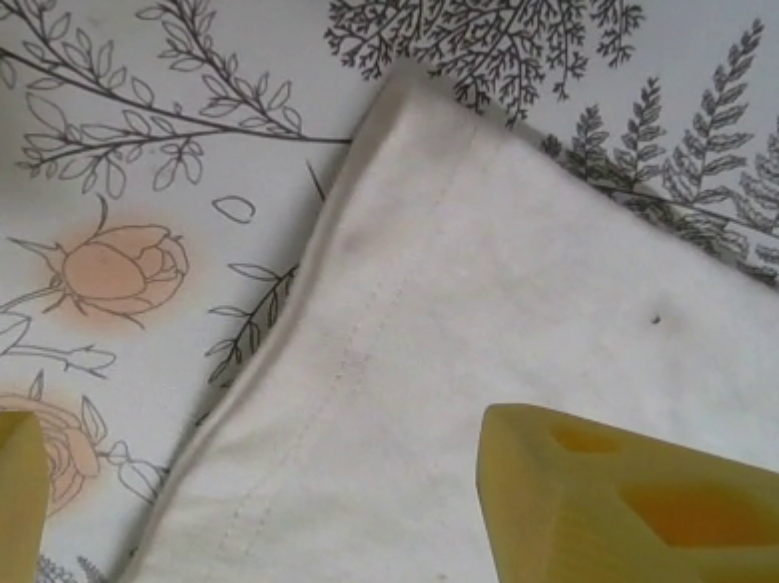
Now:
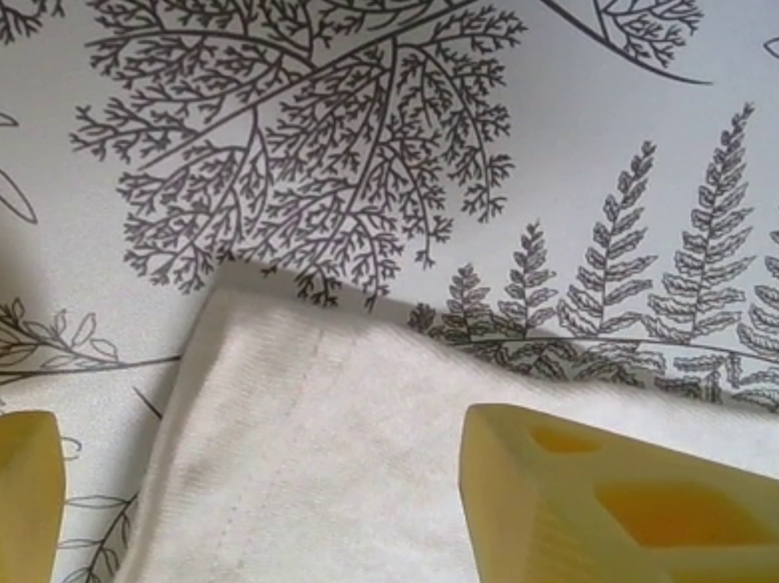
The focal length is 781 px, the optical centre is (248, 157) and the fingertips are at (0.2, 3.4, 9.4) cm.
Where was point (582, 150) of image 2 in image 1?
[702, 16]
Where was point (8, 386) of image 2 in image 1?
[210, 137]
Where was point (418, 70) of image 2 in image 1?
out of view
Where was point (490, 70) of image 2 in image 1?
out of view
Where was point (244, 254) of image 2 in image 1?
[418, 53]
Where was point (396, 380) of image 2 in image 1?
[523, 200]
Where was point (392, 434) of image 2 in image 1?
[510, 257]
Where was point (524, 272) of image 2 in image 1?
[639, 124]
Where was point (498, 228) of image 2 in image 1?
[624, 75]
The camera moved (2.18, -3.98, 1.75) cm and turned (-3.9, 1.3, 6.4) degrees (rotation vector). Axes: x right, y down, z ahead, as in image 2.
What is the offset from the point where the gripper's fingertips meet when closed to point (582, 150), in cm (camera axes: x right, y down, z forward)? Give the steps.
Match in image 1: (702, 16)
Lens distortion: small
Without the rotation = (702, 16) rotated by (3.9, -1.3, -6.4) degrees = (665, -87)
Shift in y = -87 - 150 = -237 px
Pixels from centre = -87 - 157 = -244 px
Depth = (focal length × move down - pixels from centre × move ahead) / shift = (781 × (-3.98) - (-244) × 1.75) / (-237) = (-3108.38 - (-427)) / (-237) = -2681.38 / (-237) = 11.3 cm
Right of the camera = (x - centre x) × depth / focal length = (582 - 248) × 11.3 / 781 = 4.8 cm
Down from the camera = (y - centre y) × depth / focal length = (150 - 157) × 11.3 / 781 = -0.1 cm
Offset = (right, down, depth) - fingertips = (4.8, -0.1, 11.3) - (0.2, 3.4, 9.4) = (4.6, -3.5, 1.9) cm
Would the fingertips close on that exact spot? no
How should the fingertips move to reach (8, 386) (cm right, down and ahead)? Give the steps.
Match in image 1: (210, 137)
Lens distortion: small
Without the rotation = (210, 137) rotated by (3.9, -1.3, -6.4) degrees = (187, 89)
Shift in y = 89 - 386 = -297 px
Pixels from centre = 89 - 157 = -68 px
Depth = (focal length × move down - pixels from centre × move ahead) / shift = (781 × (-3.98) - (-68) × 1.75) / (-297) = (-3108.38 - (-119)) / (-297) = -2989.38 / (-297) = 10.1 cm
Right of the camera = (x - centre x) × depth / focal length = (8 - 248) × 10.1 / 781 = -3.1 cm
Down from the camera = (y - centre y) × depth / focal length = (386 - 157) × 10.1 / 781 = 3.0 cm
Offset = (right, down, depth) - fingertips = (-3.1, 3.0, 10.1) - (0.2, 3.4, 9.4) = (-3.3, -0.4, 0.7) cm
Would the fingertips close on that exact spot? maybe
